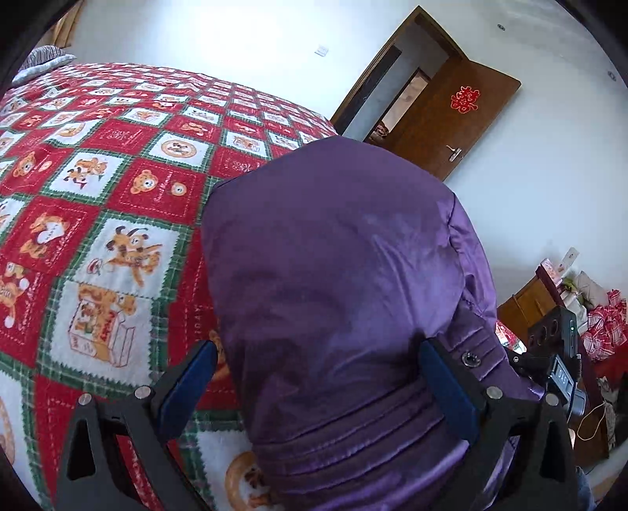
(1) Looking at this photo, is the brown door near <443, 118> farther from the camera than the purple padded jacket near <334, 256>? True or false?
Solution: True
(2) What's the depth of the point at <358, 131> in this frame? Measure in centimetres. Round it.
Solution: The camera is 362 cm from the point at <358, 131>.
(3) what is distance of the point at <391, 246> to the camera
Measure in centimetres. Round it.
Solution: About 11 cm.
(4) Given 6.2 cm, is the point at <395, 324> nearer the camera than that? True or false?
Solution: False
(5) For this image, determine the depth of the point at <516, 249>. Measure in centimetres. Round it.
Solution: The point at <516, 249> sits about 129 cm away.
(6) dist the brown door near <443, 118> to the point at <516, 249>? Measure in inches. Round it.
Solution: Roughly 55 in.
